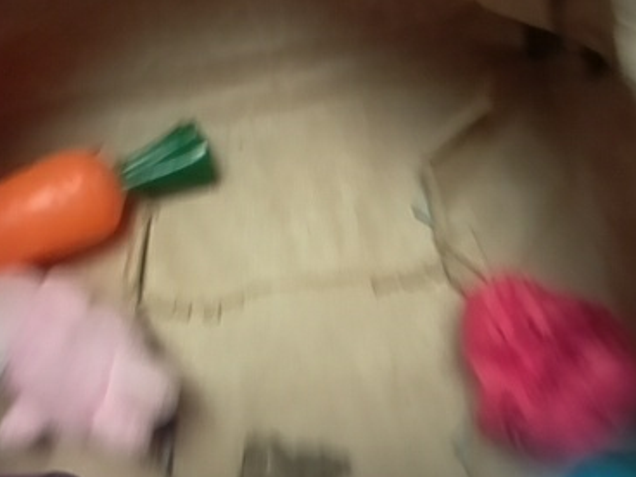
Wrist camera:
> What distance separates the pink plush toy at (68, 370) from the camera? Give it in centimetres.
~15.6 centimetres.
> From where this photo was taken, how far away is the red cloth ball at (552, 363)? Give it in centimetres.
~14.4 centimetres.
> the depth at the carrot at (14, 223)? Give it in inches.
~7.0 inches.
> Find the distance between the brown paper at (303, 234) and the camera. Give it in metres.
~0.196 metres.
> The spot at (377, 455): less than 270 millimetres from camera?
Yes.
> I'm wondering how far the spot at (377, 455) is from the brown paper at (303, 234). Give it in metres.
~0.077 metres.
